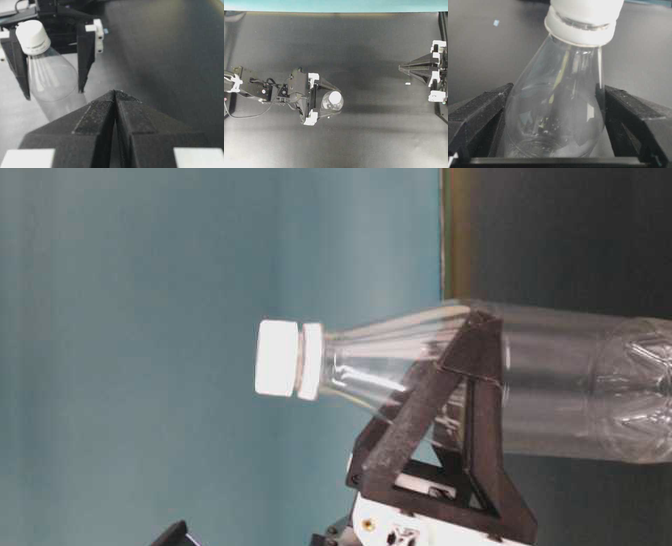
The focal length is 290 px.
the spot at pixel (31,114) camera range - 49 cm
sensor-to-spot at pixel (158,53) distance - 57 cm
the spot at pixel (159,69) or the spot at pixel (194,5) nearer camera - the spot at pixel (159,69)
nearer of the spot at pixel (186,66) and the spot at pixel (112,5) - the spot at pixel (186,66)
camera range to the spot at pixel (145,141) - 8 cm
